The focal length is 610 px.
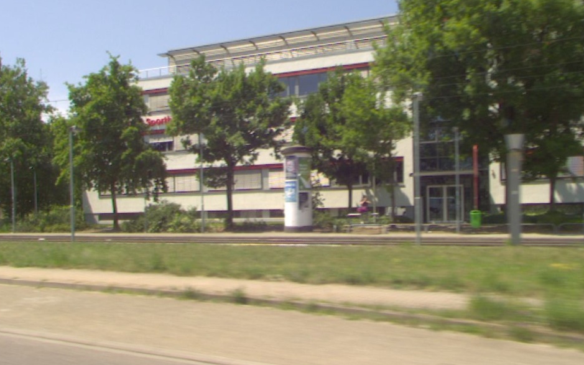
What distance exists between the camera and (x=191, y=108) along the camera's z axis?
33.0 metres

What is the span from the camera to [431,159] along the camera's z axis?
40.7 m

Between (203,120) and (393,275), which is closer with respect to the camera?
(393,275)

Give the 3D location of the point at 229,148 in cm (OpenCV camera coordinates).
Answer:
(-356, -184, 3493)

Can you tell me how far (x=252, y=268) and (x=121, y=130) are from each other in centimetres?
2758

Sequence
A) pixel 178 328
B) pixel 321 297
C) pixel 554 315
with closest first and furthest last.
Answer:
pixel 554 315, pixel 178 328, pixel 321 297

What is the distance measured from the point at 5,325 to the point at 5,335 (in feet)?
2.28

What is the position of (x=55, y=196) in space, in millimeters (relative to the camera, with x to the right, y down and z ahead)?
(-19946, 1123, 50834)

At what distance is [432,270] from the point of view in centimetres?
1212

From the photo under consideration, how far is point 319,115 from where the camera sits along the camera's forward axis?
38.1 metres

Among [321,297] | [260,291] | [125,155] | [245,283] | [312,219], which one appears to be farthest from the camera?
[312,219]

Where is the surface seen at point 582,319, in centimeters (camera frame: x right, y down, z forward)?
(324, 147, 685)

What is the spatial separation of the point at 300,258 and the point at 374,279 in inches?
169

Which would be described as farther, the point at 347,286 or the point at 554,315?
the point at 347,286

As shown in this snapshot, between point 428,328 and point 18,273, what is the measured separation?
33.5ft

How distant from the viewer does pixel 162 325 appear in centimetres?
831

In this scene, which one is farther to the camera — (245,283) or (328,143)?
(328,143)

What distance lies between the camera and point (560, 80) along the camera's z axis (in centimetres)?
2573

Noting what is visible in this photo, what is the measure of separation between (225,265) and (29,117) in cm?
3289

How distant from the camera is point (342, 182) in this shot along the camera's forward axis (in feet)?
130

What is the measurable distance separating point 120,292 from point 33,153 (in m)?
33.4

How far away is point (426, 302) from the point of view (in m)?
8.94

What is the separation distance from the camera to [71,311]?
9.51m
